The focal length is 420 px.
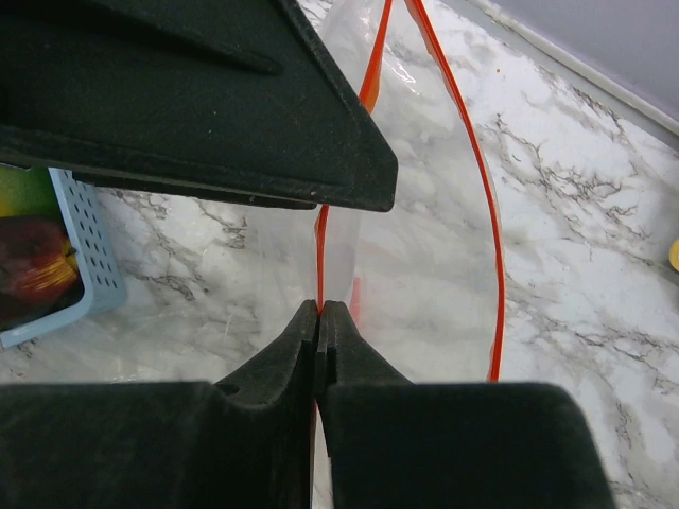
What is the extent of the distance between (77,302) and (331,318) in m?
0.250

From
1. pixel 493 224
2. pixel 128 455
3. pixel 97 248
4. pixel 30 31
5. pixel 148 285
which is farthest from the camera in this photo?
pixel 493 224

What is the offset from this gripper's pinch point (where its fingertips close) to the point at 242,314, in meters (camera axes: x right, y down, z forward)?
(-0.082, 0.033, 0.224)

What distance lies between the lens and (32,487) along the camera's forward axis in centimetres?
2.9

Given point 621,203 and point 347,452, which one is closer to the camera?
point 347,452

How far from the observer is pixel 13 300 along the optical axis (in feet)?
0.855

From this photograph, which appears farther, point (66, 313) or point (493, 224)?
point (493, 224)

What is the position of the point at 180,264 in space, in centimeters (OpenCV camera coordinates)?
(-14.4, 0.7, 37.5)

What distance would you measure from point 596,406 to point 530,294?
120mm

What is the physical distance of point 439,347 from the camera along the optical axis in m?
0.384

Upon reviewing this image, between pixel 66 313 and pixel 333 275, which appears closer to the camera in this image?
pixel 66 313

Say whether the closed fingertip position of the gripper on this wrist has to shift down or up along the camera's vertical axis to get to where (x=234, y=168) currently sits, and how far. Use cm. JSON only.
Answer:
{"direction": "up", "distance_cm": 3.4}

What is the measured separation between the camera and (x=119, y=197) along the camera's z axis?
1.243ft

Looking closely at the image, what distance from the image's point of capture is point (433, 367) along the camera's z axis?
0.381m

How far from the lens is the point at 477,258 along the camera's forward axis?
1.316 feet

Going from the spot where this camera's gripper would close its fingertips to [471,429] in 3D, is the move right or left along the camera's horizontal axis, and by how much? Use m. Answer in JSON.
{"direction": "right", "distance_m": 0.017}

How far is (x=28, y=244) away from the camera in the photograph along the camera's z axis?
0.262m

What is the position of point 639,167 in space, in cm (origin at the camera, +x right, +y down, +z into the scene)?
(31.2, -9.4, 43.3)

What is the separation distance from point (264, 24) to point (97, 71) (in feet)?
0.100

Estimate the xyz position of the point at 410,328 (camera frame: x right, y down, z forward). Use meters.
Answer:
(0.063, 0.066, 0.384)

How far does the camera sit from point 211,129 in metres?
0.074

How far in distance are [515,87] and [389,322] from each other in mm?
280

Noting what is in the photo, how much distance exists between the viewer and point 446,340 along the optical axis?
0.386 metres

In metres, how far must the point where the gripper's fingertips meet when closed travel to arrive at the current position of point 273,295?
0.236

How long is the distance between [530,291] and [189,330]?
1.049 feet

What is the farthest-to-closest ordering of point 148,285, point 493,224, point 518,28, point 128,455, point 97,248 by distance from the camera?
point 518,28 > point 493,224 > point 148,285 > point 97,248 > point 128,455

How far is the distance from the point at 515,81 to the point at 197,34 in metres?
0.447
